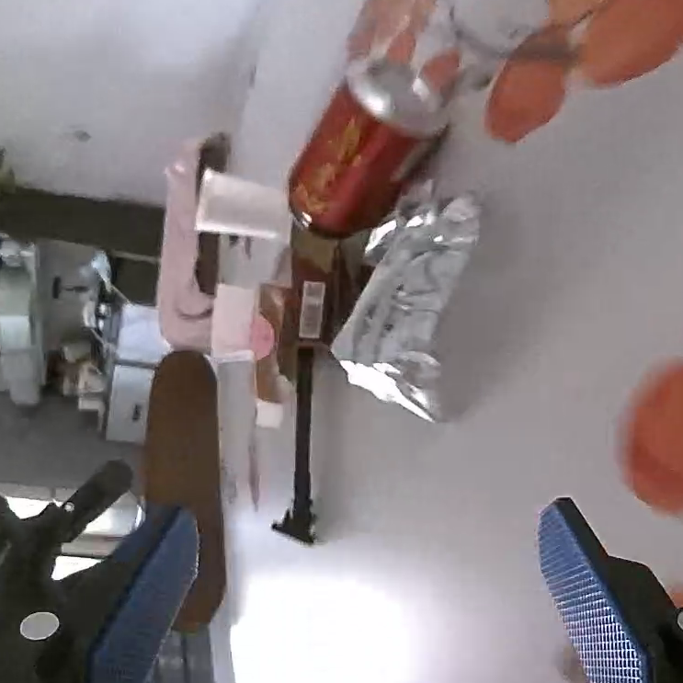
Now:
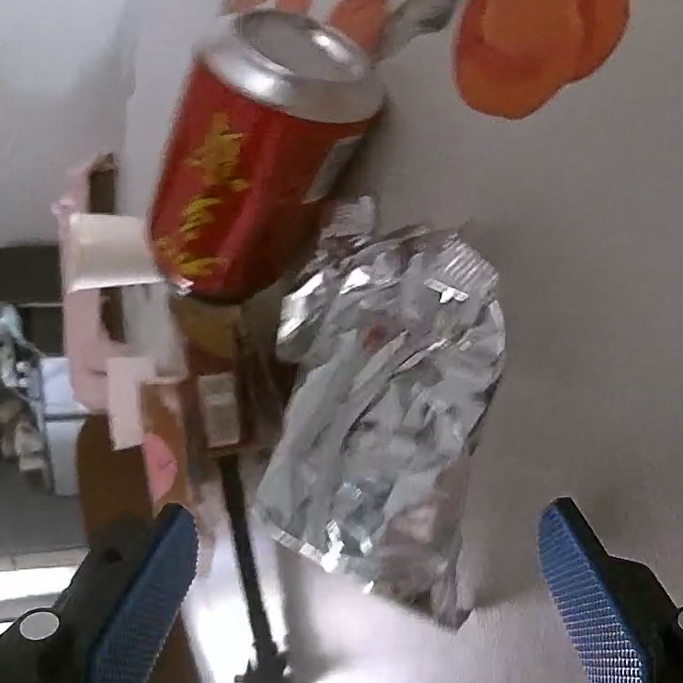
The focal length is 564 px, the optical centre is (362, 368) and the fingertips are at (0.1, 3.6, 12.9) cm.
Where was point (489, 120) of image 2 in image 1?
[498, 144]
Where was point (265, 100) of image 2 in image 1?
[377, 115]
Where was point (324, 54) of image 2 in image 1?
[417, 94]
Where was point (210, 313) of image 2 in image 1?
[319, 241]
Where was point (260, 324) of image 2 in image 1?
[351, 252]
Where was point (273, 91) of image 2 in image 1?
[383, 111]
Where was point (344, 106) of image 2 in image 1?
[424, 126]
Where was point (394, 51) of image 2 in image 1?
[457, 97]
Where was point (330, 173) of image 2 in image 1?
[409, 164]
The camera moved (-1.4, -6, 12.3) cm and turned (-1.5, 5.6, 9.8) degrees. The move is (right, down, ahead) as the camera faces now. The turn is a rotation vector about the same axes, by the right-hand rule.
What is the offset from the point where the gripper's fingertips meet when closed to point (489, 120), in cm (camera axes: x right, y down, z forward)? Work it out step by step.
Same point in image 1: (498, 144)
Lens distortion: large, but it mostly cancels out here
Corrected for the turn = (498, 144) rotated by (1.5, -5.6, -9.8) degrees = (401, 115)
Parallax in x = 401 - 489 = -88 px
Pixels from centre = 401 - 362 = 39 px
Depth = (focal length * move right - pixels from centre * move ahead) / parallax = (564 * (-1.4) - 39 * 12.3) / (-88) = (-789.6 - 479.7) / (-88) = -1269.3 / (-88) = 14.4 cm
Right of the camera ≈ 3.6 cm
Down from the camera ≈ -6.9 cm
From the fingertips = (right, down, depth) - fingertips = (3.6, -6.9, 14.4) - (0.1, 3.6, 12.9) = (3.5, -10.5, 1.5) cm
If I closed now, would that point be between the fingertips? no
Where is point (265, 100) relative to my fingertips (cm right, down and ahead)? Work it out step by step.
Same point in image 1: (377, 115)
Lens distortion: too large to triangulate
Estimated depth ≈ 16.1 cm
Right of the camera ≈ -3.1 cm
Down from the camera ≈ -8.4 cm
From the fingertips = (right, down, depth) - fingertips = (-3.1, -8.4, 16.1) - (0.1, 3.6, 12.9) = (-3.2, -12.0, 3.2) cm
If I closed now, would that point be between the fingertips? no
